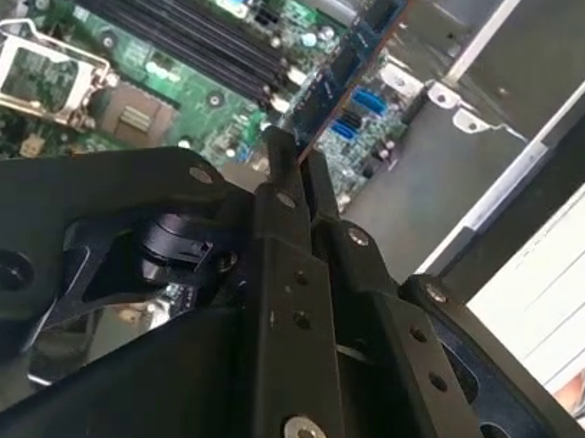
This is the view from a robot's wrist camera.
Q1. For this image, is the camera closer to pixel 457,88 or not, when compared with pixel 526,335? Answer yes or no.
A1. Yes.

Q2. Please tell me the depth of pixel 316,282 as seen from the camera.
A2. Around 0.093 m.

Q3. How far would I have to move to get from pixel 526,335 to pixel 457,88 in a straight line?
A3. Around 0.367 m.

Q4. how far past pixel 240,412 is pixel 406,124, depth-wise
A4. Around 0.306 m.

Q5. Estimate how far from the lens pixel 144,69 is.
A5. Around 0.350 m.

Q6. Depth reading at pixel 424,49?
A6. Around 0.283 m.

